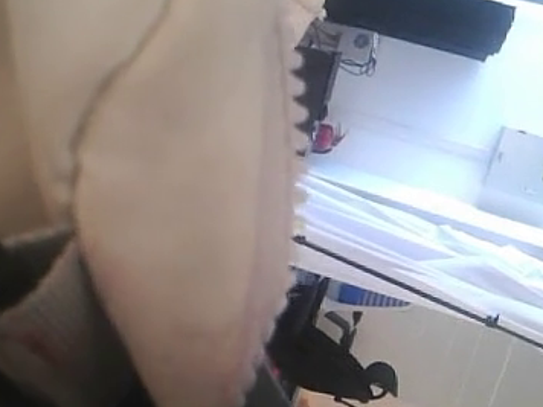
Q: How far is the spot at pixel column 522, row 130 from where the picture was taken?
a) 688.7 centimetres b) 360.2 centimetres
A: b
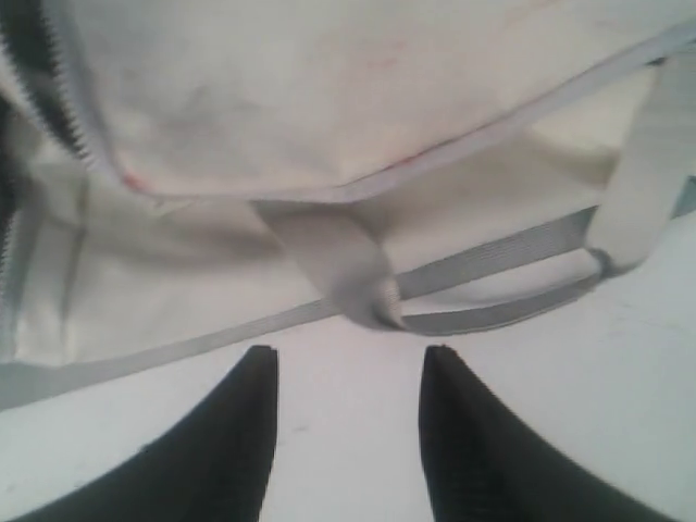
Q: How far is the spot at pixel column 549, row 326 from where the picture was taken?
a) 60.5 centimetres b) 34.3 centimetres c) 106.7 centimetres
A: b
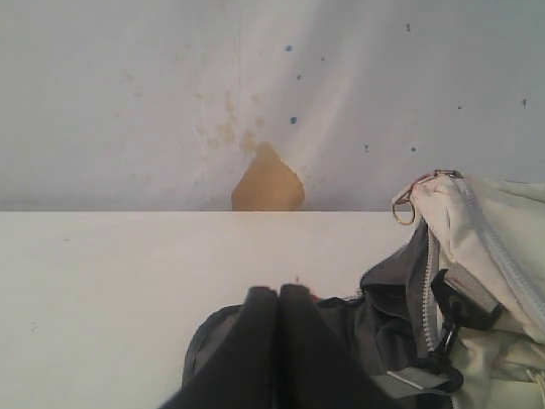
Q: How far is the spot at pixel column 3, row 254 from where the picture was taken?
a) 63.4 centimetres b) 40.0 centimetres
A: a
